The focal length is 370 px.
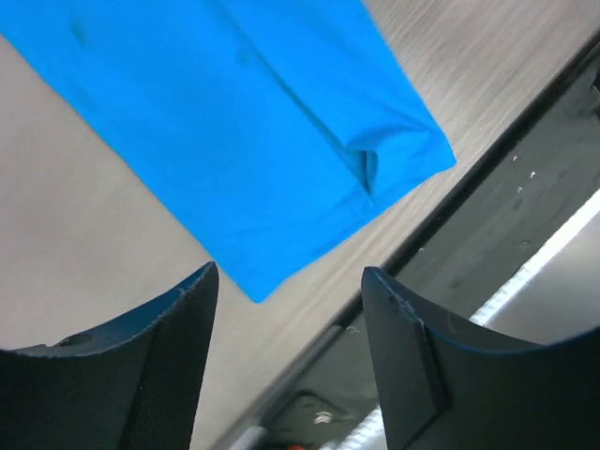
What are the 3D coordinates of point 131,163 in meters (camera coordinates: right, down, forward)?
(-0.137, -0.051, 0.296)

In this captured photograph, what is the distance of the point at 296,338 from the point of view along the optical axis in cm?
37.5

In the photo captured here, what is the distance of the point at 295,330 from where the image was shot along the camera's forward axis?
372 mm

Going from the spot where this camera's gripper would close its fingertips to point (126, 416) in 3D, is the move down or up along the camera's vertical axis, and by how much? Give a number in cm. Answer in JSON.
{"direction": "down", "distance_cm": 1.7}

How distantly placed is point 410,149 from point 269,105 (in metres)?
0.123

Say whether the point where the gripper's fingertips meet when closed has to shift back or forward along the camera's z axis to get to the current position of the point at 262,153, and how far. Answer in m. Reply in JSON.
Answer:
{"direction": "forward", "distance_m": 0.161}

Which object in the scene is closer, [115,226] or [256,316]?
[115,226]

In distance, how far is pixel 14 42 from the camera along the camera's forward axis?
0.259 m

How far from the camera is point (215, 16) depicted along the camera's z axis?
0.272 meters

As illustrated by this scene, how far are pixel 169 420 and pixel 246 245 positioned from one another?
24.3 cm

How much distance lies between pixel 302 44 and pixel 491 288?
30.7 centimetres

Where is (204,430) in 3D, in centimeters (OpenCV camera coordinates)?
(-10.4, 22.1, 39.7)

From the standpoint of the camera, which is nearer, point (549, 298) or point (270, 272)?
point (270, 272)

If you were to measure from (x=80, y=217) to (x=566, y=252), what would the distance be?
0.478m

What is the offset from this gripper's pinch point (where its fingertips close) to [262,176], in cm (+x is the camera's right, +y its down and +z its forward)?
(-3.0, -6.1, 16.7)

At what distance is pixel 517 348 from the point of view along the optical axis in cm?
6.5

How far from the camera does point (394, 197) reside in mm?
335

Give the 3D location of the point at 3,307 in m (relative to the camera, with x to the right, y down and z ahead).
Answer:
(-0.260, 0.070, 0.318)

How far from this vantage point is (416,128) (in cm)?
31.1

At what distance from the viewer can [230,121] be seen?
0.298m

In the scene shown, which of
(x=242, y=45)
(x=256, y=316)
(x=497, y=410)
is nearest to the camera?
(x=497, y=410)

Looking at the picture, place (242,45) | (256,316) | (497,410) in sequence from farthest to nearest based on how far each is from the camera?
(256,316), (242,45), (497,410)

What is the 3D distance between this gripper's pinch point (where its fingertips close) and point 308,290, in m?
0.215

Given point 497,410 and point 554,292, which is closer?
point 497,410

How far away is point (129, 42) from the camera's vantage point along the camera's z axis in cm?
26.9

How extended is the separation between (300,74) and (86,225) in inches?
8.55

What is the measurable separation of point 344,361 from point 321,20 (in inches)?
12.75
